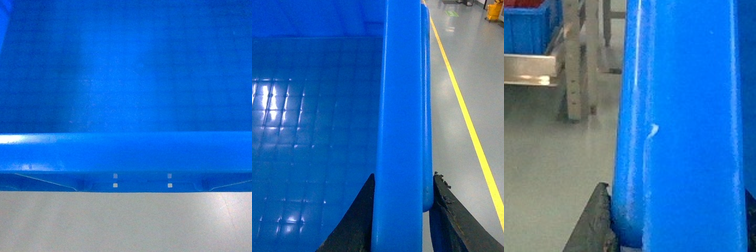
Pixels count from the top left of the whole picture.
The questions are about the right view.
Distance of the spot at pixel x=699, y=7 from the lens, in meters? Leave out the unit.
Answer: 0.085
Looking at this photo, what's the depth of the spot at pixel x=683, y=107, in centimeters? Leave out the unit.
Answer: 7.8
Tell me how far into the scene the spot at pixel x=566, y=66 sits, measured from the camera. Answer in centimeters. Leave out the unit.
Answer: 167.1
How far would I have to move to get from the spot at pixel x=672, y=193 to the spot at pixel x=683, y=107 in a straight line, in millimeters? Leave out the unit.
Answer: 14
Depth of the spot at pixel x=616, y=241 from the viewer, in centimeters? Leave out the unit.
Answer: 7.9
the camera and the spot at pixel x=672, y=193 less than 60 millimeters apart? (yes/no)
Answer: No.
